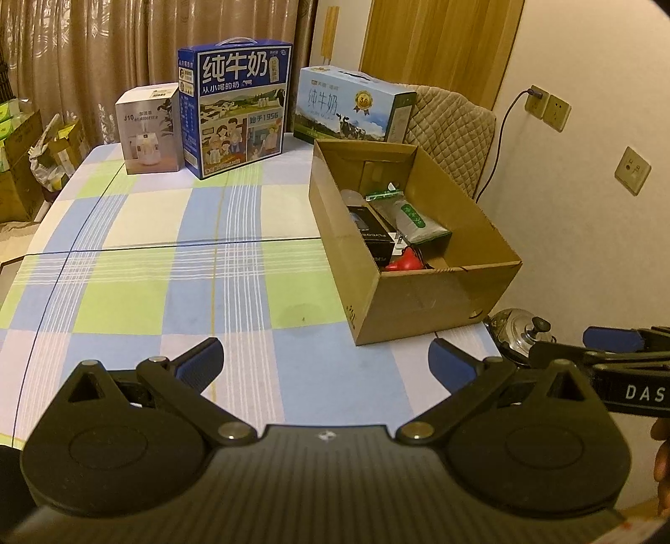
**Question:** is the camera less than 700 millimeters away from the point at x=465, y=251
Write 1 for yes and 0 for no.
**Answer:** 1

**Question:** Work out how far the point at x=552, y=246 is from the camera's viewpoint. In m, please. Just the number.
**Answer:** 0.726

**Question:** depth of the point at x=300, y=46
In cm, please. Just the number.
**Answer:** 126.8

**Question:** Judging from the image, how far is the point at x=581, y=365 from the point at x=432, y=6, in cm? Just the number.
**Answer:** 91.4

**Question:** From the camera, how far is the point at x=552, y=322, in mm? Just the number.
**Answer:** 727

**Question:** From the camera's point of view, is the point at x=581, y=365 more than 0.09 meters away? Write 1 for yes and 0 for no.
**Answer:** 1

